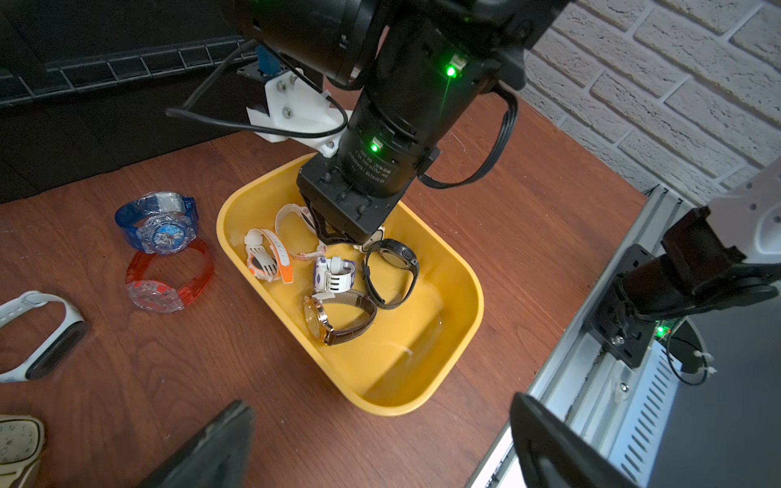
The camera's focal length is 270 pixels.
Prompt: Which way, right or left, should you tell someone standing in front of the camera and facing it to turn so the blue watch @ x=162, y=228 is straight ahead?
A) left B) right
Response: B)

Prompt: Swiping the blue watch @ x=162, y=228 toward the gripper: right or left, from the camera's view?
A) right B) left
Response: A)

